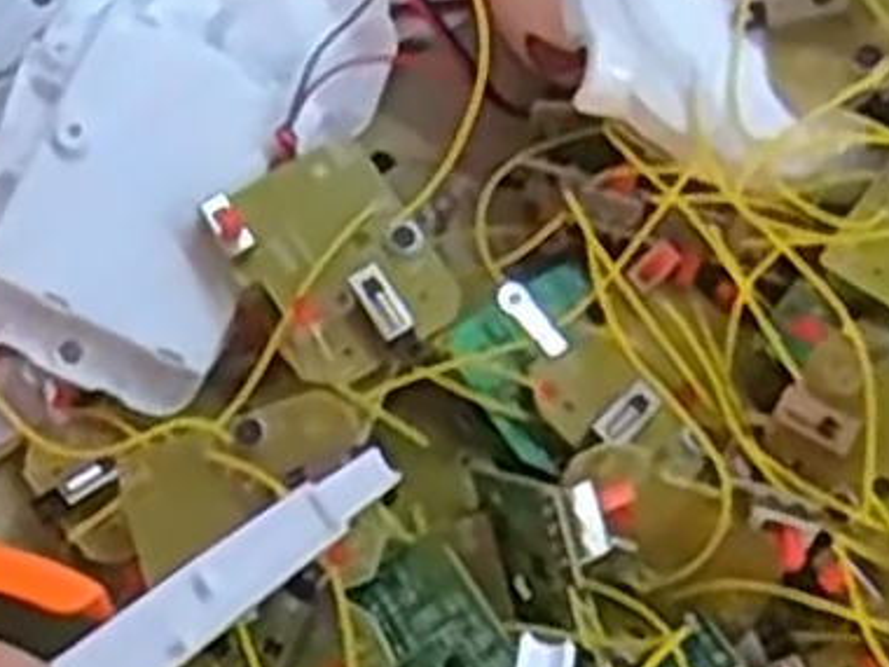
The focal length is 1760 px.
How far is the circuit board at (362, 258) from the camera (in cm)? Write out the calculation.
Edges: (287, 161), (403, 359)
True size ≈ 4.2 cm
Apparent size = √((403 - 287)² + (359 - 161)²) = 229 px
Distance from the camera = focal length · true size / apparent size = 1760 · 4.2 / 229 = 32.3 cm
